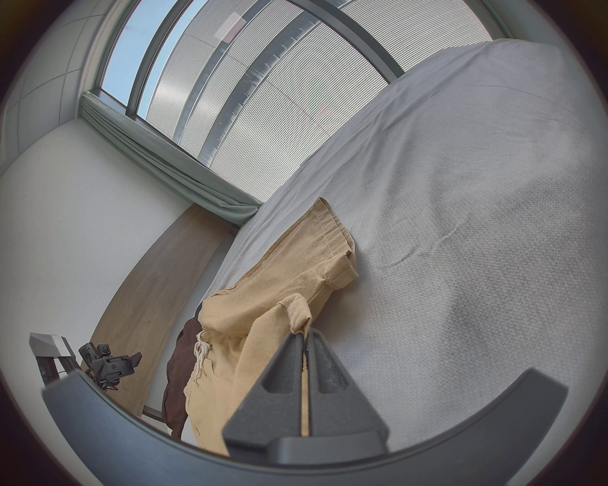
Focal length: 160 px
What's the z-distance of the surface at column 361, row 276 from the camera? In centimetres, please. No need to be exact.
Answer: 14 cm
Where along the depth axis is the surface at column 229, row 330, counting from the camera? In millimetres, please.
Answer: 196 mm
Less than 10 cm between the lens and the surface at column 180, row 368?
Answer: no
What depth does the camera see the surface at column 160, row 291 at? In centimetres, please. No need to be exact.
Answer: 75 cm
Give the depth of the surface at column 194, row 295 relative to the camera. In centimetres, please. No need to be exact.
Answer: 89 cm
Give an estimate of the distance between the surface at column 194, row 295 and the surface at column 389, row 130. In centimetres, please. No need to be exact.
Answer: 120 cm
